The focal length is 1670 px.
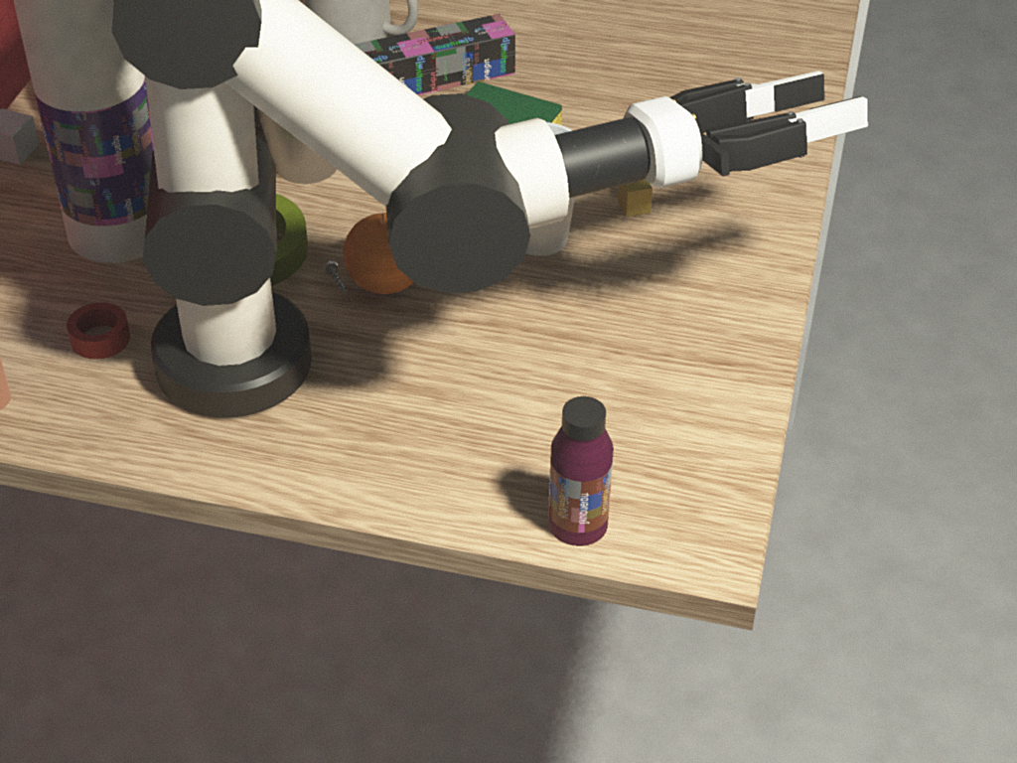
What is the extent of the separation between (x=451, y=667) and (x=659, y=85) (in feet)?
2.605

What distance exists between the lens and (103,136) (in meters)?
1.330

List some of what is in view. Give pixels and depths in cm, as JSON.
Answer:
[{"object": "block", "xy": [636, 198], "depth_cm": 145.3}, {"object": "box", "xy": [447, 54], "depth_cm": 157.9}]

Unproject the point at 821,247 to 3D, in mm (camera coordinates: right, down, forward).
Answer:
(396, -169, 2107)

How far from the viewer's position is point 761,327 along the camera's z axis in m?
1.365

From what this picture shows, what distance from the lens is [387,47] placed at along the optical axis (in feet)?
5.174

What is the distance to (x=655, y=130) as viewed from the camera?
1.139 m

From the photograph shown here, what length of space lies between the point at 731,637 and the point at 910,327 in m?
0.658

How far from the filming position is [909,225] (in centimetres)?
266.2

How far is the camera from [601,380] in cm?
132.0

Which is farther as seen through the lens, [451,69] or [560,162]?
[451,69]

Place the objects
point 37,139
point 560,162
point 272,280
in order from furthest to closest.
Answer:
point 37,139
point 272,280
point 560,162

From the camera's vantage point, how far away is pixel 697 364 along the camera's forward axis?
133.3 cm

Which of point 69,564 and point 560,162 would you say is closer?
point 560,162

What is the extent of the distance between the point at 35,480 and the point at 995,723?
1.231 metres

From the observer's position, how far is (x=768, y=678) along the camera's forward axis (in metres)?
2.031

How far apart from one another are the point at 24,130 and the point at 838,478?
1221 mm

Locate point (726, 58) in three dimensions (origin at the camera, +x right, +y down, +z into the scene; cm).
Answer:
(21.5, -31.9, 164.9)
